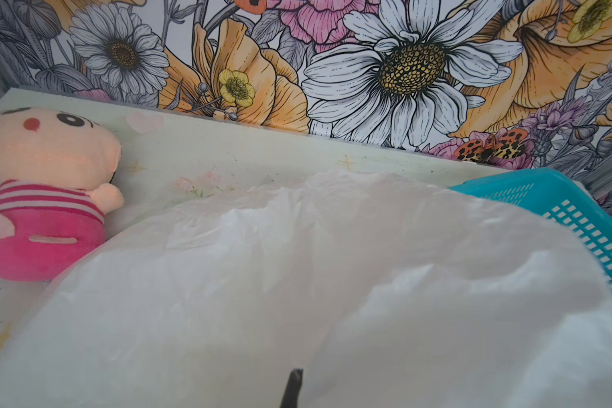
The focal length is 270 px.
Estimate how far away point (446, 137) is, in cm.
55.4
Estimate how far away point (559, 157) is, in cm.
60.9
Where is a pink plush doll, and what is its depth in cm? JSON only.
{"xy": [49, 154], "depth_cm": 26.4}
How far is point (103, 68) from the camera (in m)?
0.42
